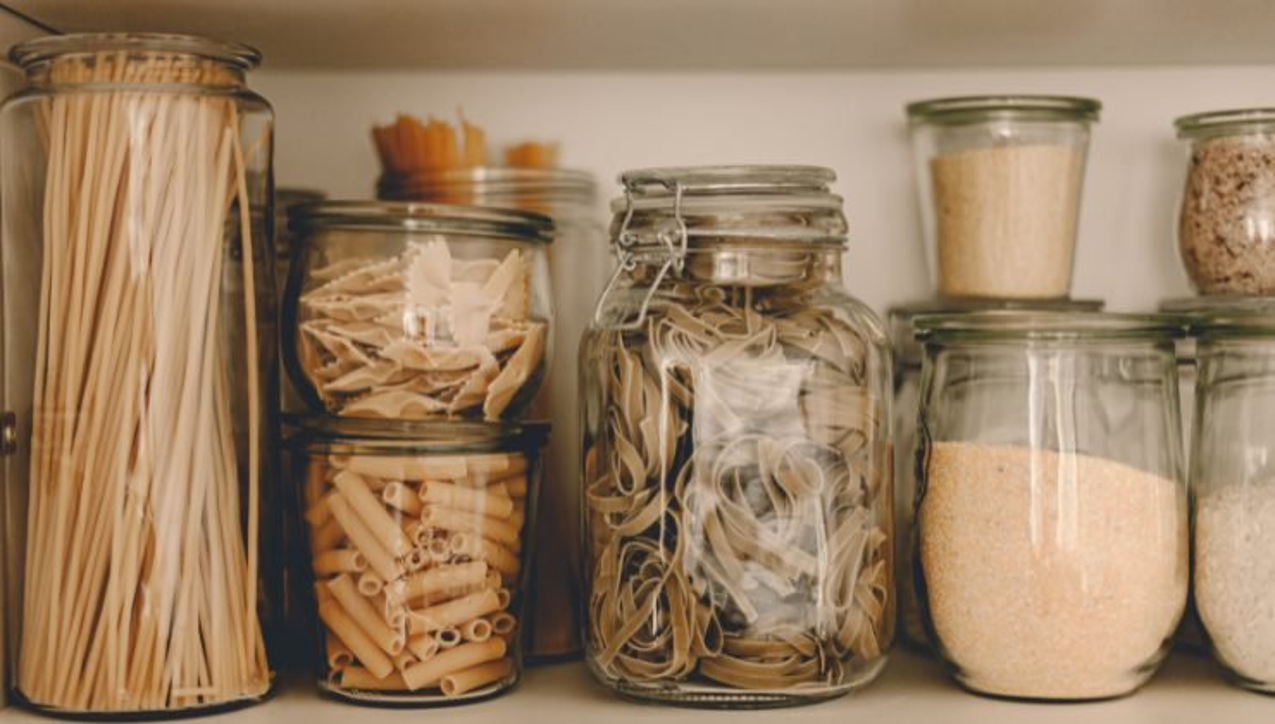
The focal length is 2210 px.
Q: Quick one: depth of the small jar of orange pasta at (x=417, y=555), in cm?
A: Roughly 83.5 cm.
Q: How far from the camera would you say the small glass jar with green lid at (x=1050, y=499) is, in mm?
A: It's about 838 mm away.
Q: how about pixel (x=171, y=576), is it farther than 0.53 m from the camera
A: yes
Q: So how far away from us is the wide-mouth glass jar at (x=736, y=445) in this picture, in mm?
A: Roughly 831 mm from the viewpoint.
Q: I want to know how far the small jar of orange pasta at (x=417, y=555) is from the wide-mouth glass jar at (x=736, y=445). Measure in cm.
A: Close to 12.8 cm.
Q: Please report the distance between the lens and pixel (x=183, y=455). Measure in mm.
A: 830 mm, roughly.
